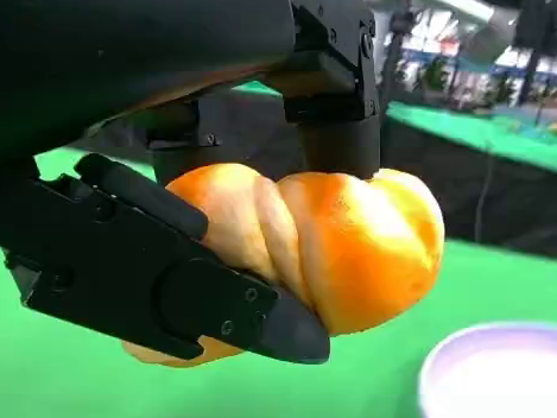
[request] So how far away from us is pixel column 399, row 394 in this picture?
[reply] 0.245 m.
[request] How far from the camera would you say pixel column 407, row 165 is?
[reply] 0.914 m.
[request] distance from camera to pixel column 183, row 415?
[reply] 0.214 m.
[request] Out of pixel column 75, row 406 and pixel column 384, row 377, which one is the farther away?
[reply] Pixel column 384, row 377.
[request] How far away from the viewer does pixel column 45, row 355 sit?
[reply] 0.241 m.
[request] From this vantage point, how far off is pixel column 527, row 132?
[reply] 1.004 m.
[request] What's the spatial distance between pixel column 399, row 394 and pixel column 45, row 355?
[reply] 0.181 m.
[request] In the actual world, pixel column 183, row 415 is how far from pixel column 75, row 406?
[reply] 0.047 m.
